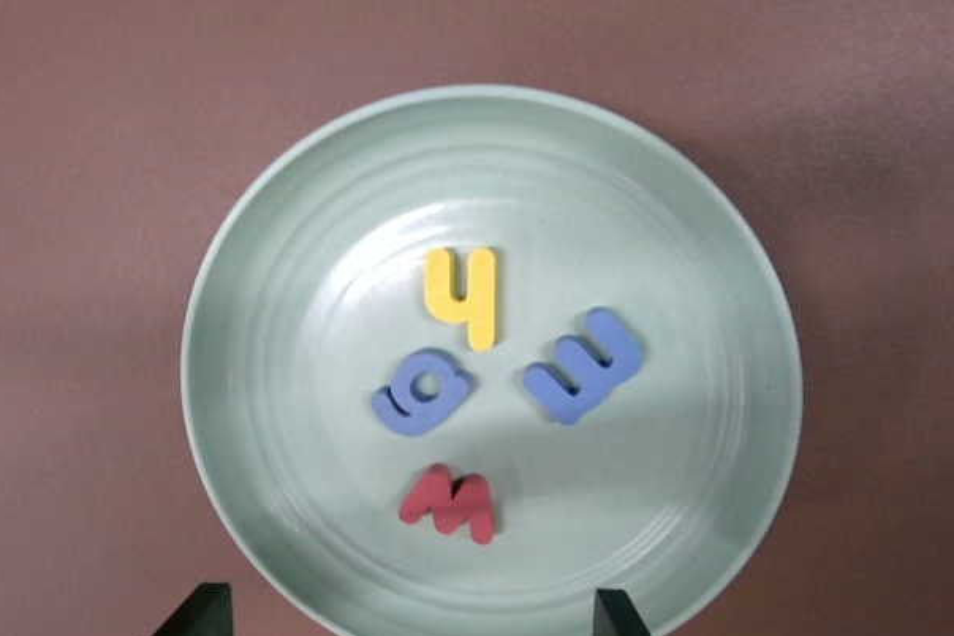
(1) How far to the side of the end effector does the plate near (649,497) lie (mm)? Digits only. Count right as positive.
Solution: 80
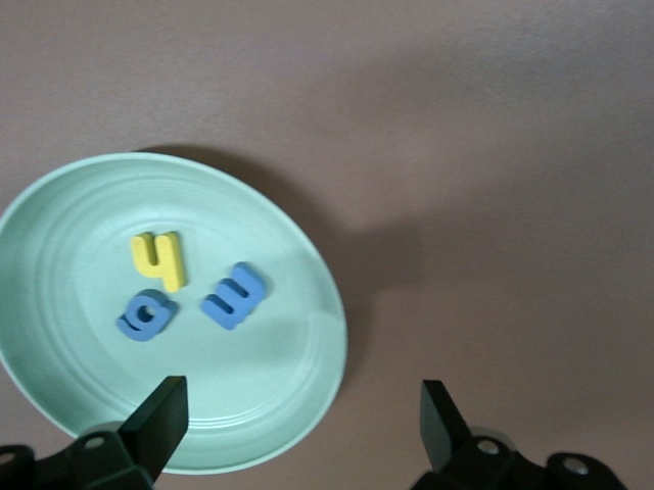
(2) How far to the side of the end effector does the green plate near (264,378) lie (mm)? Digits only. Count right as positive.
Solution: -31
